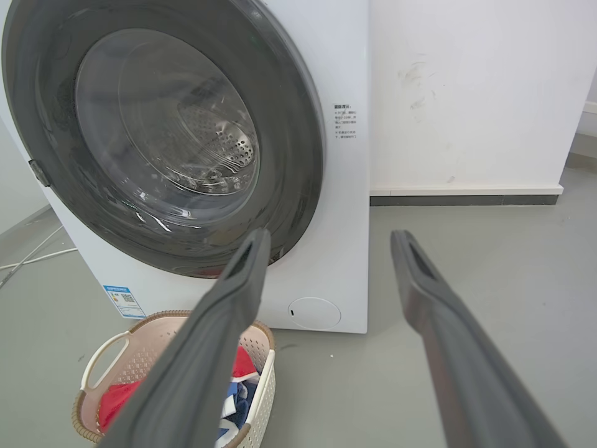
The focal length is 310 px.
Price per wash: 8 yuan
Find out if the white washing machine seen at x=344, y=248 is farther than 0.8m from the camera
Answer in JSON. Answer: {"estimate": false}
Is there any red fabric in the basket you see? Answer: Yes, there is red fabric in the basket.
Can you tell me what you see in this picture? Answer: A white front-loading washing machine stands on a grey floor beside a pale wall, with a basket of red, blue and white fabric in front of it and my two gripper fingers in the foreground.
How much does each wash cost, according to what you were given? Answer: Each wash costs 8 yuan.
